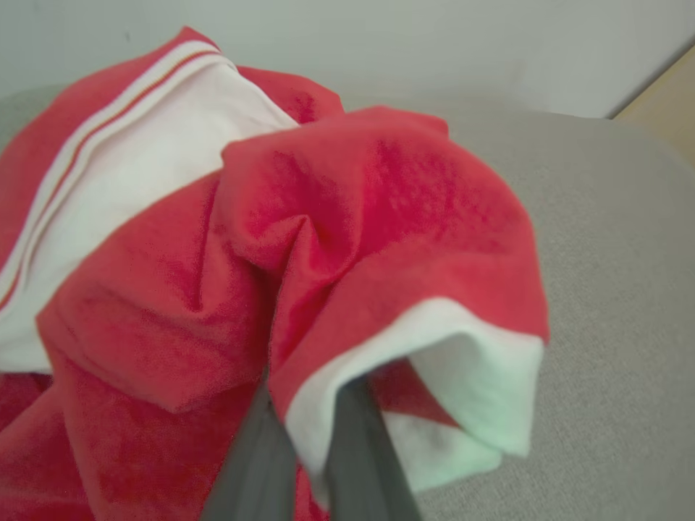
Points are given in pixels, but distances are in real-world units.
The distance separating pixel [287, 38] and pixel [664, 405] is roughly 543 millimeters.
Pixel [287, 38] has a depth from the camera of 485 millimeters.
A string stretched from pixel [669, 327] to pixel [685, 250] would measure 120 millimeters.
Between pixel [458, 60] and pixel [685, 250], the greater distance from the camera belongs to pixel [458, 60].
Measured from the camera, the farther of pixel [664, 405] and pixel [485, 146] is pixel [485, 146].
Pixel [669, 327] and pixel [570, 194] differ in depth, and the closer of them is pixel [669, 327].
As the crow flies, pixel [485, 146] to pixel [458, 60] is 351 millimeters.
